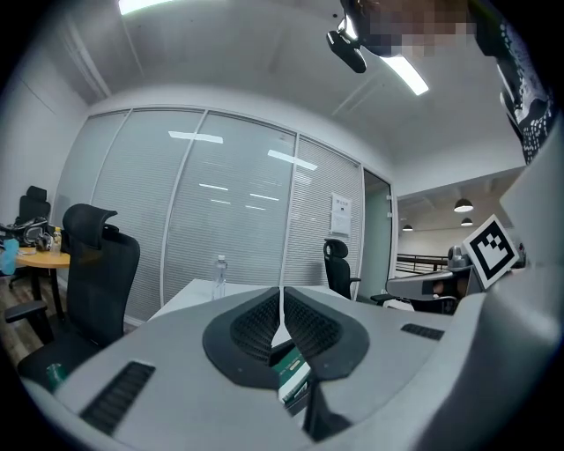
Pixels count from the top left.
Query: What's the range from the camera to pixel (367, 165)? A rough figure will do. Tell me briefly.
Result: Depth: 181 centimetres.
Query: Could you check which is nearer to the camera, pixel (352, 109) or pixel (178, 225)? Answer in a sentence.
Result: Pixel (178, 225) is closest.
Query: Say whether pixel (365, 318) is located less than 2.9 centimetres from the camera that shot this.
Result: No.
